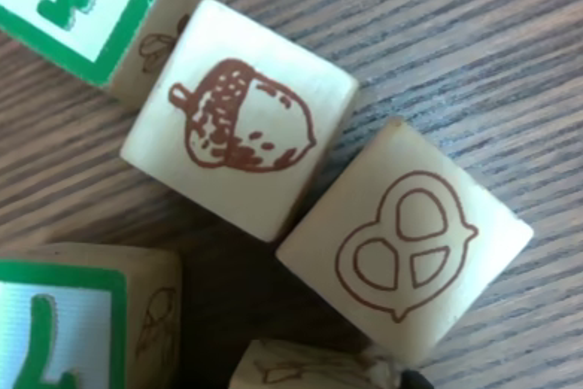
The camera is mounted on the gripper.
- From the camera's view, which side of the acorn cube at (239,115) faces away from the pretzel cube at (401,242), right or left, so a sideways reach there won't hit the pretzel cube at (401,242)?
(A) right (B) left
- (B)
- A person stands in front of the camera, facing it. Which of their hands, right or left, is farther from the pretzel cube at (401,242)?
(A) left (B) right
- (B)
